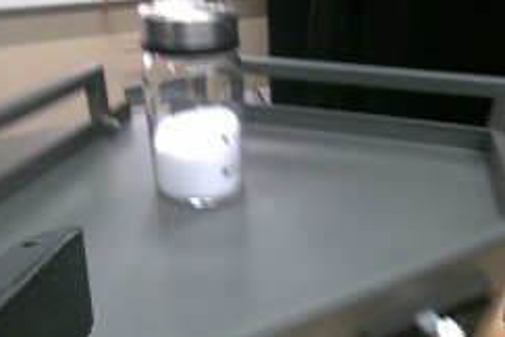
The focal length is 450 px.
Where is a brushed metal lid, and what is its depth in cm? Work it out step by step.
Pixel: (185, 28)
Edge pixels: (142, 26), (235, 26)
Span in pixels = 235 - 142 = 93 px
Real span ≈ 5.6 cm
Depth = focal length · real span / span in pixels = 450 · 5.6 / 93 = 27.1 cm
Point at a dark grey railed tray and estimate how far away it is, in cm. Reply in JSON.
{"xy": [177, 308], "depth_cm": 22.9}
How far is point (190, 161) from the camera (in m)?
0.289
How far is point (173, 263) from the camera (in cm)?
25.7
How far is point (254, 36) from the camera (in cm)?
173.6
